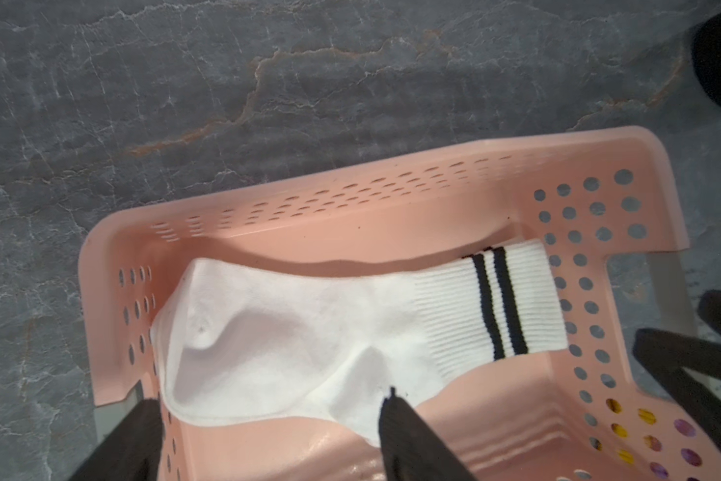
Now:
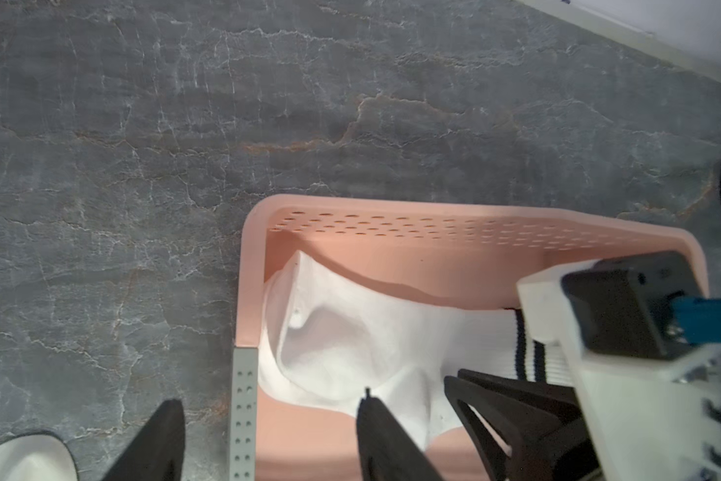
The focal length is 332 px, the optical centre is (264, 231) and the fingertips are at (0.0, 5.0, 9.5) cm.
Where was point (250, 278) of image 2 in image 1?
[96, 323]
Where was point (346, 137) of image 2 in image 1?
[247, 111]
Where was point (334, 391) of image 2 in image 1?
[264, 405]
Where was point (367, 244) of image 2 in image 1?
[290, 226]
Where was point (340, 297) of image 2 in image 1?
[266, 294]
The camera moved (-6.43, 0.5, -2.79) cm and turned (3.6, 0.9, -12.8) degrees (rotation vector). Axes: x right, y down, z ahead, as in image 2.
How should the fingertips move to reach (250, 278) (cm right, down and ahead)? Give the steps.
In image 1: (96, 323)
Lens distortion: small
With the camera's turn undone = (96, 323) rotated by (-3.6, -0.9, 12.8) degrees = (68, 305)
Parallax in x = 68 - 250 = -182 px
Pixels from centre = 68 - 264 = -196 px
Depth = (focal length * move right - pixels from centre * move ahead) / parallax = (332 * (-6.43) - (-196) * (-2.79)) / (-182) = (-2134.76 - 546.84) / (-182) = -2681.6 / (-182) = 14.7 cm
Right of the camera ~ -0.6 cm
Down from the camera ~ 1.9 cm
From the fingertips = (right, down, depth) - fingertips = (-0.6, 1.9, 14.7) - (0.0, 5.0, 9.5) = (-0.6, -3.1, 5.2) cm
Between the fingers? no
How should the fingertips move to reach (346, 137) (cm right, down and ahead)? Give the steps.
In image 1: (247, 111)
Lens distortion: small
With the camera's turn undone = (247, 111) rotated by (-3.6, -0.9, 12.8) degrees = (266, 133)
Parallax in x = 266 - 346 = -80 px
Pixels from centre = 266 - 264 = 2 px
Depth = (focal length * move right - pixels from centre * move ahead) / parallax = (332 * (-6.43) - 2 * (-2.79)) / (-80) = (-2134.76 - (-5.58)) / (-80) = -2129.18 / (-80) = 26.6 cm
Right of the camera ~ 6.5 cm
Down from the camera ~ -7.1 cm
From the fingertips = (right, down, depth) - fingertips = (6.5, -7.1, 26.6) - (0.0, 5.0, 9.5) = (6.5, -12.1, 17.1) cm
Between the fingers? no
